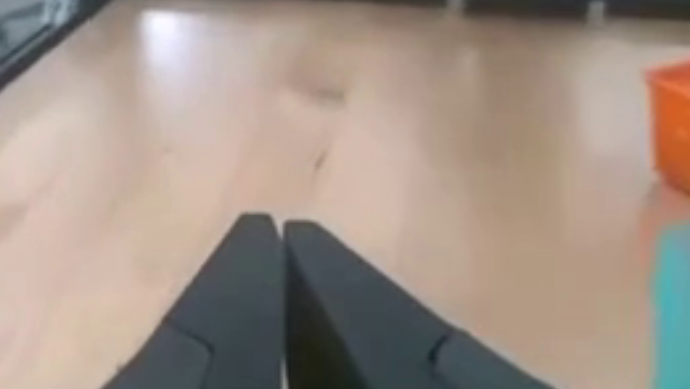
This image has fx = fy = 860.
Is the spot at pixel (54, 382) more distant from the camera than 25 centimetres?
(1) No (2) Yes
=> 2
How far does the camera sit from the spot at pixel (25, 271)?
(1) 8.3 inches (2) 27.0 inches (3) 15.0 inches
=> 3
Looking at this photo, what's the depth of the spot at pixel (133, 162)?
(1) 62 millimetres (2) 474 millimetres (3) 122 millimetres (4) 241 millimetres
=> 2
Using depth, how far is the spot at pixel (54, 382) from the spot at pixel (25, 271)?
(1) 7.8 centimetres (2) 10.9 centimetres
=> 1
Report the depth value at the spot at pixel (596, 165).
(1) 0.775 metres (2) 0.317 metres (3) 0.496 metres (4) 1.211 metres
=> 3
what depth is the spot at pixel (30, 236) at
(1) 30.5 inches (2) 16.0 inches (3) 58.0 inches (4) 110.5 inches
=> 2
